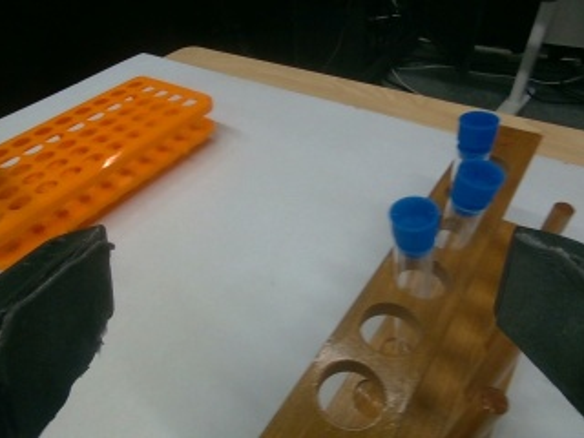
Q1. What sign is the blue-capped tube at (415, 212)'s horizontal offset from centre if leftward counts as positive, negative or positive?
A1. Negative

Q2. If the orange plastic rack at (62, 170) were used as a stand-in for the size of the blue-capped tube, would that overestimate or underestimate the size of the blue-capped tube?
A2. Overestimate

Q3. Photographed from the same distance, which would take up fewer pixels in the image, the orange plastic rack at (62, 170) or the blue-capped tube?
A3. The blue-capped tube

